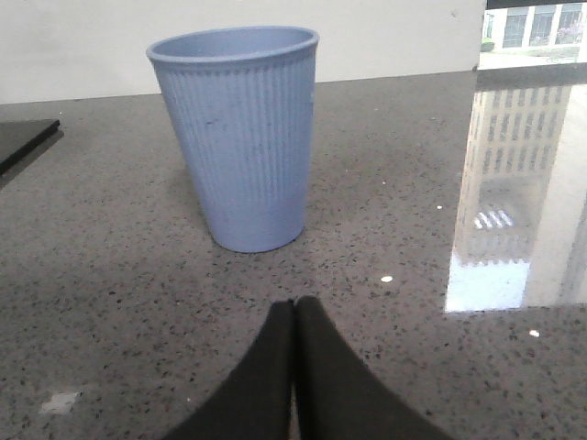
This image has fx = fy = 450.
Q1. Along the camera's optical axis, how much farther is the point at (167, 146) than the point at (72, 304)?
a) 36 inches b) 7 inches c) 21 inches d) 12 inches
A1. b

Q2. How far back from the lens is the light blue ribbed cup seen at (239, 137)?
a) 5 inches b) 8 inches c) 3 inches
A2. b

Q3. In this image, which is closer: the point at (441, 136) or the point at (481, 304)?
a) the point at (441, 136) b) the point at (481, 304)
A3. b

